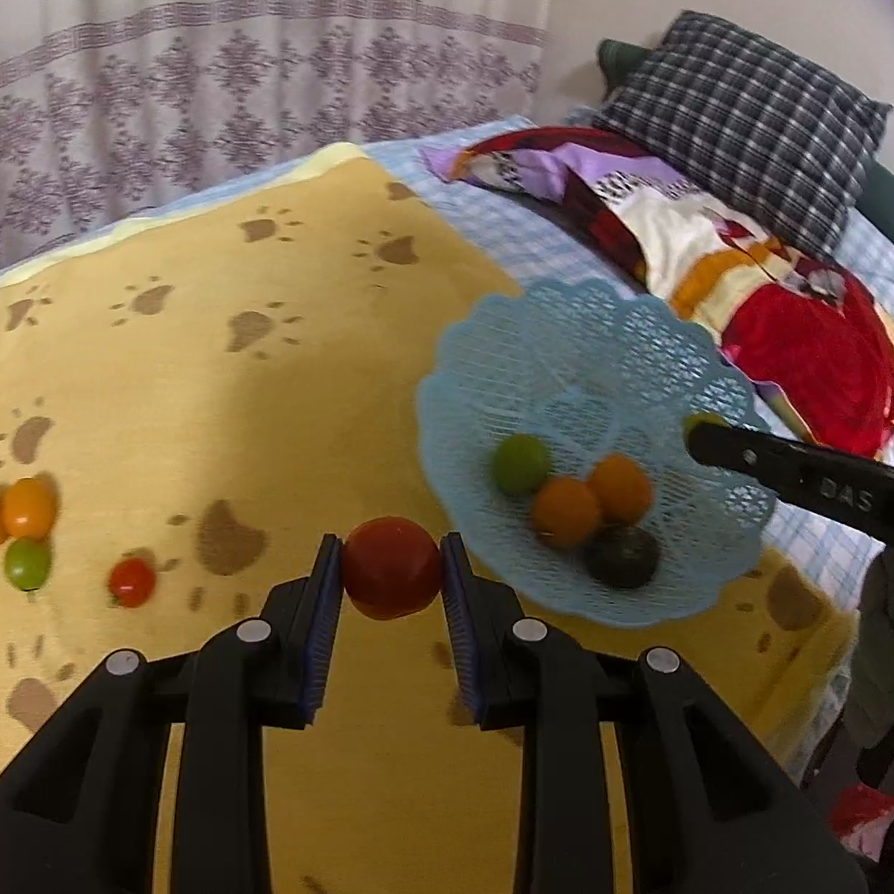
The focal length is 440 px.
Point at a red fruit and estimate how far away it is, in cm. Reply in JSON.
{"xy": [390, 565], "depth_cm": 11.0}
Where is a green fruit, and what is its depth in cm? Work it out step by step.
Location: (518, 464)
Opposite edges: (496, 488), (542, 441)
Size in the image = √((542 - 496)² + (488 - 441)²) = 66 px
True size ≈ 3.6 cm
Distance from the camera = focal length · true size / size in the image = 440 · 3.6 / 66 = 24.0 cm
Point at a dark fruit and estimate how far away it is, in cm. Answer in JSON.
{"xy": [620, 556], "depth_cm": 19.1}
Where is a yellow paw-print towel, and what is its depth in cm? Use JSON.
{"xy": [180, 390], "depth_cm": 27.6}
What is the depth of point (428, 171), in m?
0.503
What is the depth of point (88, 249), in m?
0.371
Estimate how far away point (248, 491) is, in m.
0.235
